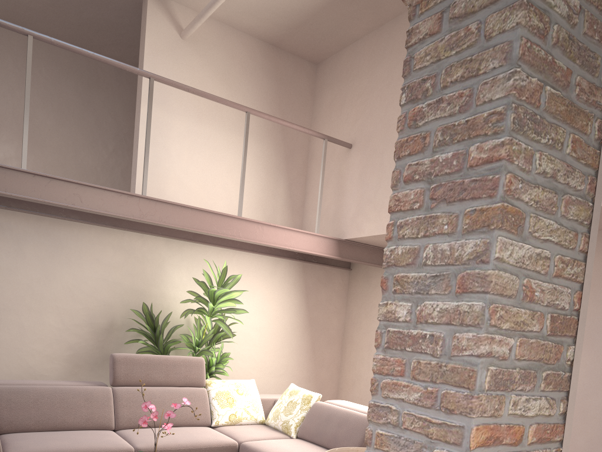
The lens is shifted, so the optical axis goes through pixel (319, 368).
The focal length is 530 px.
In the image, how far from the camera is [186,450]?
3.83 metres

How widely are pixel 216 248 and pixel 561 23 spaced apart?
4.53 metres

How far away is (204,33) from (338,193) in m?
2.03

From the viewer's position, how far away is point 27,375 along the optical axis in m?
4.66

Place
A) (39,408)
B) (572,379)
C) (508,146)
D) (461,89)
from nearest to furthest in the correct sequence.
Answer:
1. (508,146)
2. (461,89)
3. (572,379)
4. (39,408)

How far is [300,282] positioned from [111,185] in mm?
2690

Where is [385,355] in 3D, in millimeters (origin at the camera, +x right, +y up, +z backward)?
(197, 38, -1580)

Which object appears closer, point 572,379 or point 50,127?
point 572,379

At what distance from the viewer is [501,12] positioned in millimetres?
1281

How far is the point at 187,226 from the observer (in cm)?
460

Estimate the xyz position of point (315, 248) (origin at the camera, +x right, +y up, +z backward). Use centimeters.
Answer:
(-3, 121, -539)

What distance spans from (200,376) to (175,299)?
1155 millimetres

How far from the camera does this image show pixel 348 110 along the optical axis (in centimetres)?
556

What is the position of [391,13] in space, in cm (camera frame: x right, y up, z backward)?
(67, 330, -495)

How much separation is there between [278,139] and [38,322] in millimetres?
3170

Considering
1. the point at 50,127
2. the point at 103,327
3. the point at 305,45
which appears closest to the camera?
the point at 103,327

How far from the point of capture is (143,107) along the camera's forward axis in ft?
16.5

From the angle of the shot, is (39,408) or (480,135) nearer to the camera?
(480,135)

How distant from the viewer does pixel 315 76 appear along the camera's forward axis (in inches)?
239

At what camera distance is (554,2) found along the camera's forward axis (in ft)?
4.25

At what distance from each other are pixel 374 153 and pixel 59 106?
377 centimetres

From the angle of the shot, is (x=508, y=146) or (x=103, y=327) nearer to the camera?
(x=508, y=146)

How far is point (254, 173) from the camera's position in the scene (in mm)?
5781
